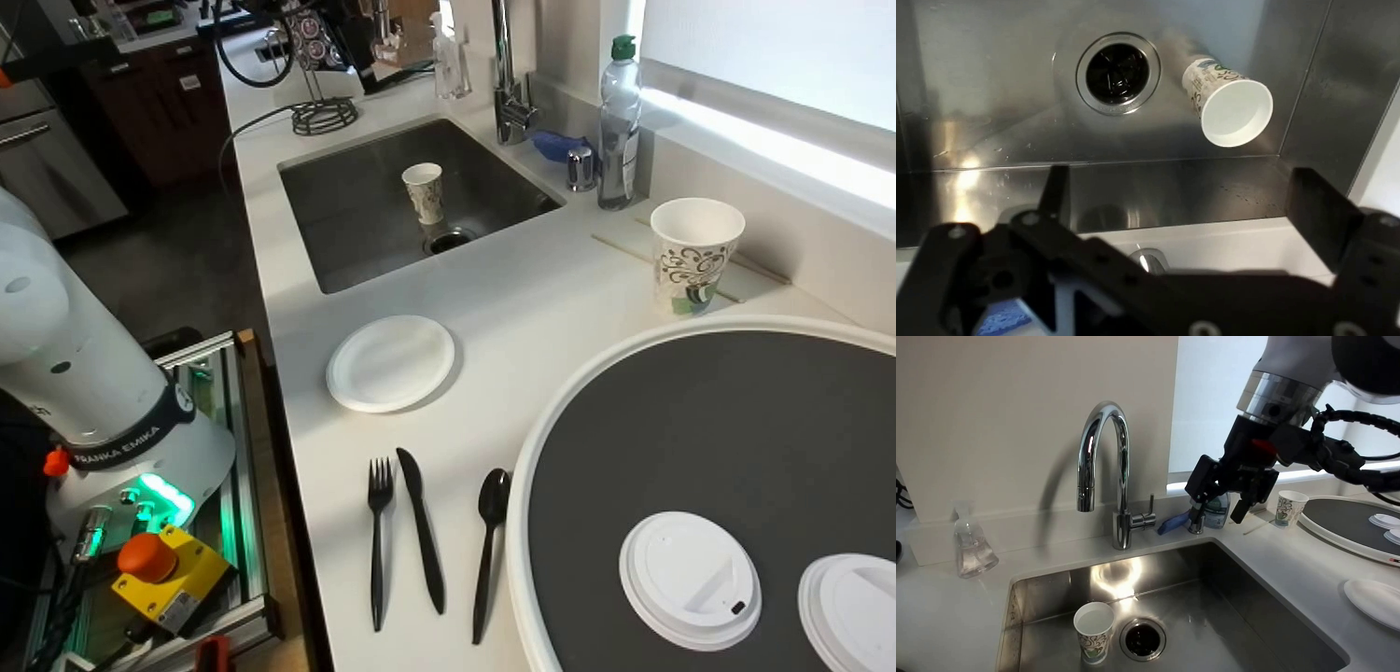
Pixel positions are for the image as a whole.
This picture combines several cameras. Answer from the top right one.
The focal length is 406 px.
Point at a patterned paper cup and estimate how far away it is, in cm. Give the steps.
Location: (1215, 84)
Edge pixels: (1204, 136), (1239, 73)
Apparent size = √((1239 - 1204)² + (136 - 73)²) = 72 px
Actual size ≈ 8.2 cm
Distance from the camera = focal length × actual size / apparent size = 406 × 8.2 / 72 = 46.2 cm
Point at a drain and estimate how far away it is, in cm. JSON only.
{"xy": [1118, 74], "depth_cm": 56.4}
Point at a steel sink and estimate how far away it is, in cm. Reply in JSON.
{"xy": [993, 48], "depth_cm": 50.3}
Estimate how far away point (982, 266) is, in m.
0.11
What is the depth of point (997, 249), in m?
0.11
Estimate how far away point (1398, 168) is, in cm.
49.6
